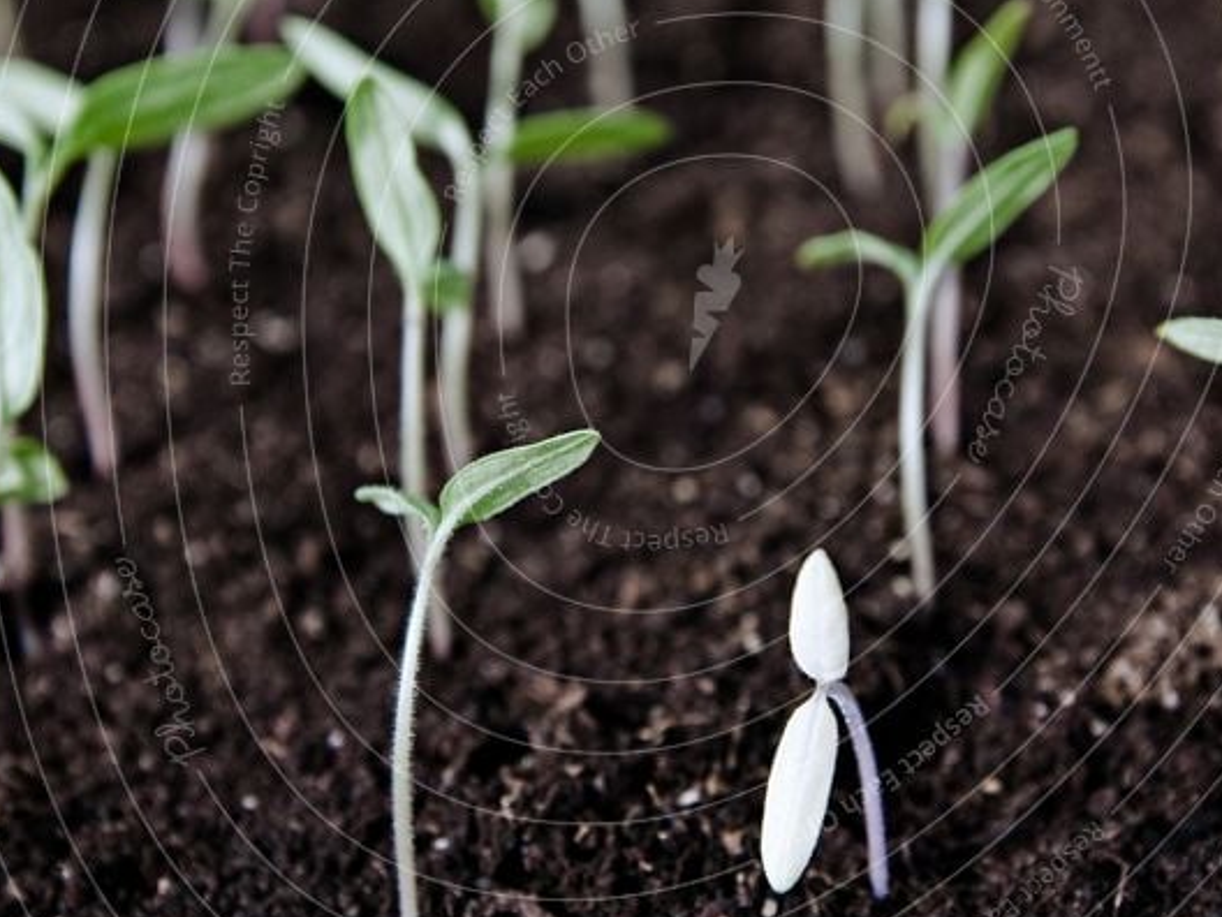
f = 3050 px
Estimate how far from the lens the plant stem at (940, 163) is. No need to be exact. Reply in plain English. Approximately 12in.
